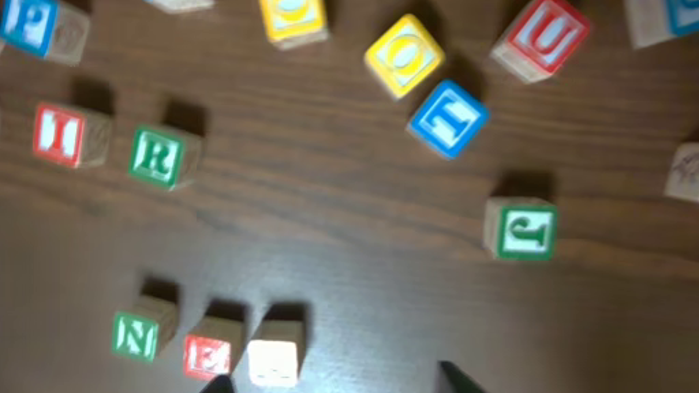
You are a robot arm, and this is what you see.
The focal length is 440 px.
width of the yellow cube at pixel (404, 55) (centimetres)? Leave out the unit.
3.2

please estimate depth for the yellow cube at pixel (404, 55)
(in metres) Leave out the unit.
0.226

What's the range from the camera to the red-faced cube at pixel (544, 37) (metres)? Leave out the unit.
0.217

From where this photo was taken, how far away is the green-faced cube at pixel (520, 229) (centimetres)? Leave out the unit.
24.1

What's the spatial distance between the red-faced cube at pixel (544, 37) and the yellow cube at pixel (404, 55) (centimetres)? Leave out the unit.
6.8

